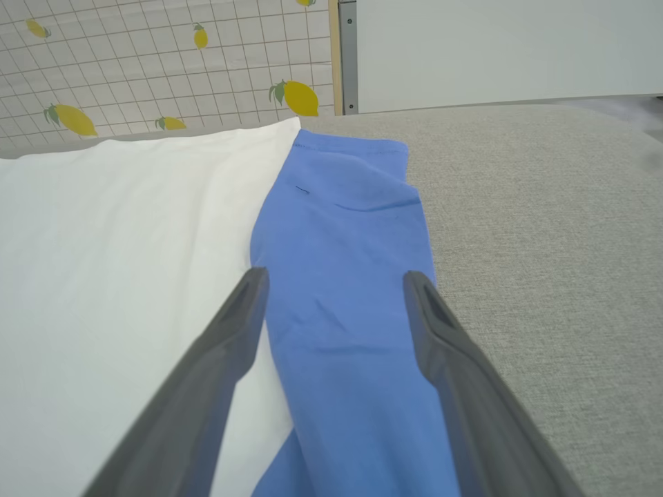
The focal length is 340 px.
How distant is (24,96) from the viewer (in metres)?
0.80

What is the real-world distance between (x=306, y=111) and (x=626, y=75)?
3.052ft

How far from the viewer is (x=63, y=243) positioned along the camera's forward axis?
23.7 cm

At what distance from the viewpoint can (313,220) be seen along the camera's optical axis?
230mm

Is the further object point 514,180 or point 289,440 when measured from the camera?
point 514,180

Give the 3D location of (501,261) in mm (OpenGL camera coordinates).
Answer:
(102, -8, -207)

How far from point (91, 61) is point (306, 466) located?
96.9cm

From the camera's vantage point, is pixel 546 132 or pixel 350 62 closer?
pixel 546 132

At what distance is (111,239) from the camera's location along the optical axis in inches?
9.34

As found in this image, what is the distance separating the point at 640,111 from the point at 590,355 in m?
1.39

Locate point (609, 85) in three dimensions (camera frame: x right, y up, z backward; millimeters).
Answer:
(812, 475, -987)

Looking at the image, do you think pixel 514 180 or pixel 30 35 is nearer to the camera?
pixel 514 180

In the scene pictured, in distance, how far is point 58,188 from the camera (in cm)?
29.4

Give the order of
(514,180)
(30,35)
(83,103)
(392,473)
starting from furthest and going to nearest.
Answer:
1. (83,103)
2. (30,35)
3. (514,180)
4. (392,473)

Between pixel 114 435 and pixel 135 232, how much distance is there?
0.14 meters

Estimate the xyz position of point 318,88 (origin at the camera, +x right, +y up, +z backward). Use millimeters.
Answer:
(-29, 383, -814)

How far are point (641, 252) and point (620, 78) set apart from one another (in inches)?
43.74

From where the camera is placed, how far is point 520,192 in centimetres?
25.6

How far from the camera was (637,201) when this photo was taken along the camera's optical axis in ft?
0.81

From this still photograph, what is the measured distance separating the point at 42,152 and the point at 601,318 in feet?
1.71

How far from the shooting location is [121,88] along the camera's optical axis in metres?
0.80

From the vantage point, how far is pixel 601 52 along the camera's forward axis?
920mm

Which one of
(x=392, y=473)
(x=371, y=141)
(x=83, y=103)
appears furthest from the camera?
(x=83, y=103)
